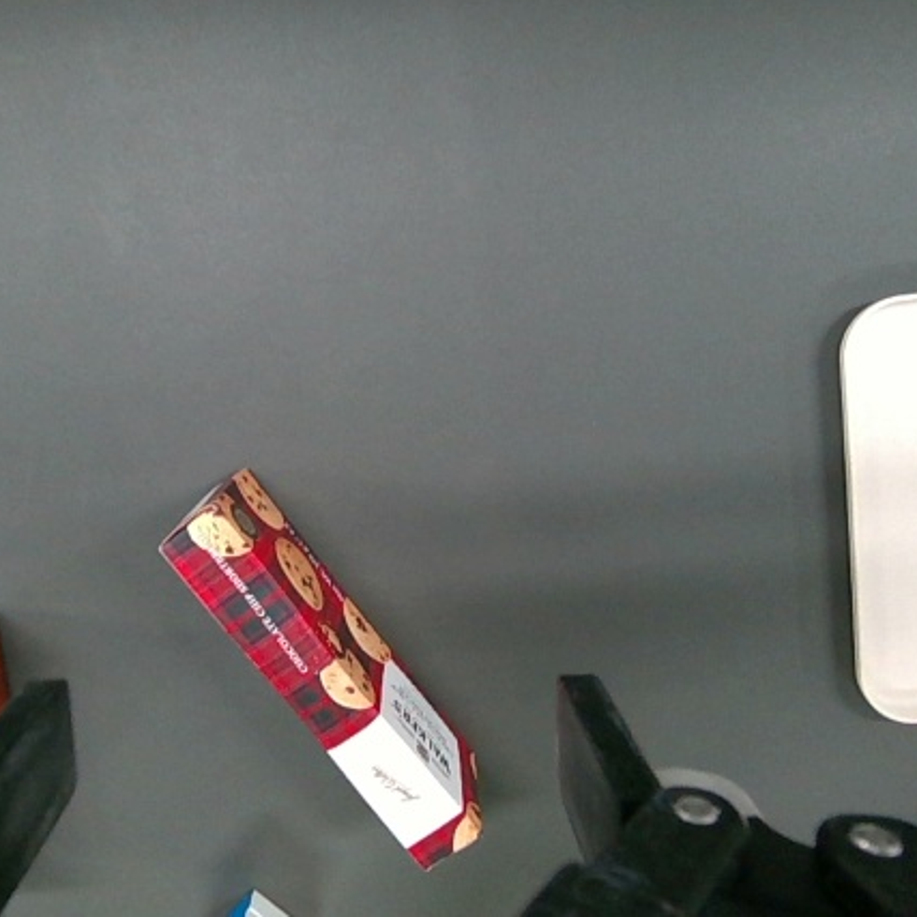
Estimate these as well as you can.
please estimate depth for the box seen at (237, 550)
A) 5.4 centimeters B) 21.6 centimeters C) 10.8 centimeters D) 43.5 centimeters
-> D)
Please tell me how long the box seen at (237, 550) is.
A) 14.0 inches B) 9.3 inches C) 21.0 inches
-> B)
